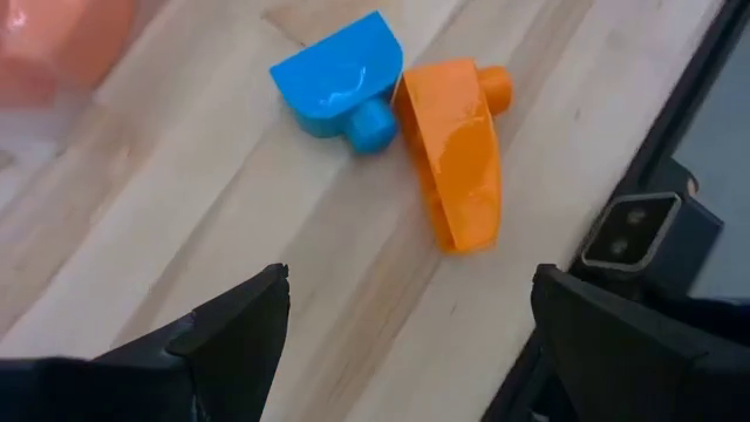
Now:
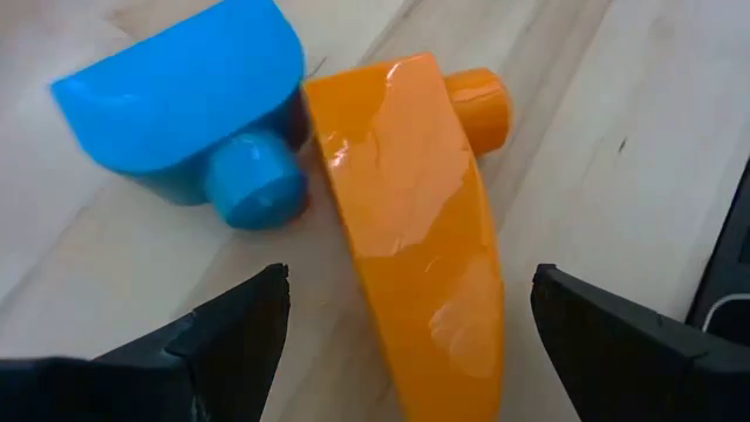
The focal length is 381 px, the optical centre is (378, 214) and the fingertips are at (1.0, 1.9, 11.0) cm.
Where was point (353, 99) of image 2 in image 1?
[429, 84]
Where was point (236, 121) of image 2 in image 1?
[366, 93]
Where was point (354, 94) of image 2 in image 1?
[429, 81]
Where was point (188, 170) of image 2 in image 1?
[339, 119]
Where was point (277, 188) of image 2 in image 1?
[384, 131]
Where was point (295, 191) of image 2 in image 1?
[391, 134]
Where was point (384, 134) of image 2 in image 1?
[444, 105]
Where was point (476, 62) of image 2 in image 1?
[494, 54]
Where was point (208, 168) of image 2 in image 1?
[349, 118]
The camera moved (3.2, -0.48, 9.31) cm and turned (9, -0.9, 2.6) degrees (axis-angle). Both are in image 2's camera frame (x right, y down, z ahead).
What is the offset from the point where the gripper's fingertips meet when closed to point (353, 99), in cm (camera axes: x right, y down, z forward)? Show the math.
Same point in image 1: (429, 84)
Lens distortion: small
With the camera's turn undone = (429, 84) rotated by (-9, 0.9, -2.6) degrees = (429, 146)
Disparity in x = 429 − 353 = 76 px
Pixels from centre = 429 − 378 = 51 px
Depth = (focal length × move right − pixels from centre × move ahead) ÷ disparity = (381 × 3.2 − 51 × 9.31) ÷ 76 = (1219.2 − 474.81) ÷ 76 = 744.39 ÷ 76 = 9.8 cm
Right of the camera = (x − centre x) × depth ÷ focal length = (353 − 378) × 9.8 ÷ 381 = -0.6 cm
Down from the camera = (y − centre y) × depth ÷ focal length = (99 − 214) × 9.8 ÷ 381 = -3.0 cm
From the fingertips = (right, down, depth) − fingertips = (-0.6, -3.0, 9.8) − (1.0, 1.9, 11.0) = (-1.6, -4.9, -1.2) cm
Between the fingers? no
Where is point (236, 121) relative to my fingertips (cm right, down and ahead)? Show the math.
Same point in image 1: (366, 93)
Lens distortion: small
With the camera's turn undone = (366, 93) rotated by (-9, 0.9, -2.6) degrees = (368, 157)
Disparity in x = 368 − 236 = 132 px
Pixels from centre = 368 − 378 = -10 px
Depth = (focal length × move right − pixels from centre × move ahead) ÷ disparity = (381 × 3.2 − (-10) × 9.31) ÷ 132 = (1219.2 − (-93.1)) ÷ 132 = 1312.3 ÷ 132 = 9.9 cm
Right of the camera = (x − centre x) × depth ÷ focal length = (236 − 378) × 9.9 ÷ 381 = -3.7 cm
Down from the camera = (y − centre y) × depth ÷ focal length = (121 − 214) × 9.9 ÷ 381 = -2.4 cm
From the fingertips = (right, down, depth) − fingertips = (-3.7, -2.4, 9.9) − (1.0, 1.9, 11.0) = (-4.7, -4.3, -1.1) cm
Between the fingers? no
